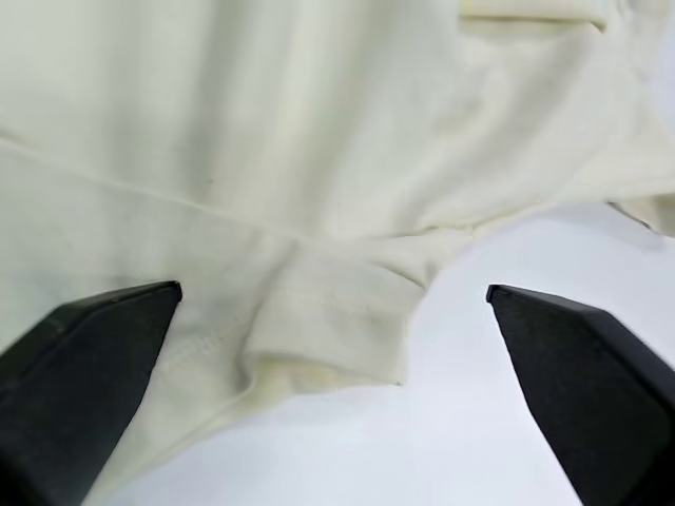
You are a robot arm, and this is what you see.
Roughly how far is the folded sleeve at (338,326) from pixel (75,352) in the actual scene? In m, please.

0.067

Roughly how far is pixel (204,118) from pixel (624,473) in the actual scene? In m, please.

0.133

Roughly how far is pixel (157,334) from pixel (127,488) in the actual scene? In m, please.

0.050

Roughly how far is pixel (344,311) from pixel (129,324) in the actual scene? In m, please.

0.060

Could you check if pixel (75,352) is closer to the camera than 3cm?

no

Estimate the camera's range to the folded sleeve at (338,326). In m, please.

0.105

